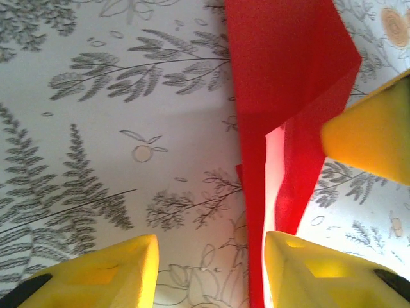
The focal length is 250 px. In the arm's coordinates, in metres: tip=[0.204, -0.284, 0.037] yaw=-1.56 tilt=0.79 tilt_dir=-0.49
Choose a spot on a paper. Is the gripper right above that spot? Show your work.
Paper: at (282, 77)
Going straight down, the gripper lands at: (189, 239)
Error right in the image ≈ 0.058 m
Error up in the image ≈ 0.091 m
Image right, in the arm's axes = (cos(yaw), sin(yaw)) = (cos(-1.56), sin(-1.56)) = (0.011, -1.000)
Image up, in the arm's axes = (-sin(yaw), cos(yaw)) = (1.000, 0.011)
Move = error right * image right + error up * image up = 0.058 * (0.011, -1.000) + 0.091 * (1.000, 0.011) = (0.092, -0.057) m
Target = tip + move = (0.204, -0.284) + (0.092, -0.057) = (0.296, -0.341) m
Length of the move = sqrt(0.092^2 + (-0.057)^2) = 0.108 m
Lined up (within 0.02 m)? 0.108 >= 0.02, so no
